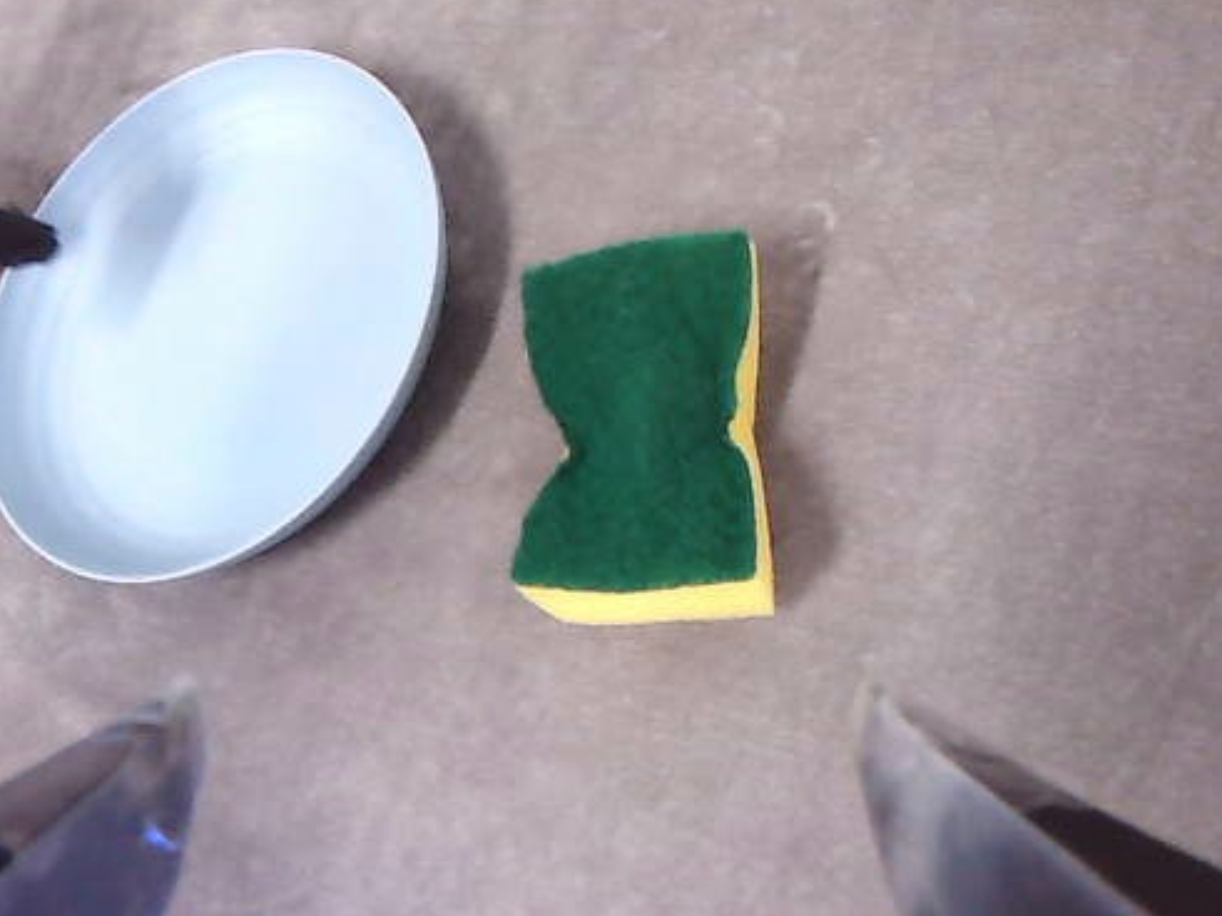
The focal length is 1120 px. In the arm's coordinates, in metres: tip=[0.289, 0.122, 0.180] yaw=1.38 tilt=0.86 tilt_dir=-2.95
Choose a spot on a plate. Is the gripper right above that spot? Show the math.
Plate: at (192, 377)
Where the gripper would land: (804, 858)
Offset right in the image ≈ -0.206 m
Offset up in the image ≈ 0.175 m
Image right, in the arm's axes = (cos(yaw), sin(yaw)) = (cos(1.38), sin(1.38)) = (0.190, 0.982)
Image up, in the arm's axes = (-sin(yaw), cos(yaw)) = (-0.982, 0.190)
Move = offset right * image right + offset up * image up = -0.206 * (0.190, 0.982) + 0.175 * (-0.982, 0.190) = (-0.211, -0.169) m
New position = tip + move = (0.289, 0.122) + (-0.211, -0.169) = (0.078, -0.047) m
Length of the move = sqrt((-0.211)^2 + (-0.169)^2) = 0.270 m
Lined up (within 0.02 m)? 0.270 >= 0.02, so no
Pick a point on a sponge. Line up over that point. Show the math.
Sponge: at (645, 528)
Where the gripper would land: (804, 858)
Offset right in the image ≈ -0.026 m
Offset up in the image ≈ 0.076 m
Image right, in the arm's axes = (cos(yaw), sin(yaw)) = (cos(1.38), sin(1.38)) = (0.190, 0.982)
Image up, in the arm's axes = (-sin(yaw), cos(yaw)) = (-0.982, 0.190)
Move = offset right * image right + offset up * image up = -0.026 * (0.190, 0.982) + 0.076 * (-0.982, 0.190) = (-0.080, -0.011) m
New position = tip + move = (0.289, 0.122) + (-0.080, -0.011) = (0.209, 0.111) m
Length of the move = sqrt((-0.080)^2 + (-0.011)^2) = 0.081 m
Lined up before the move (within 0.02 m)? 0.081 >= 0.02, so no
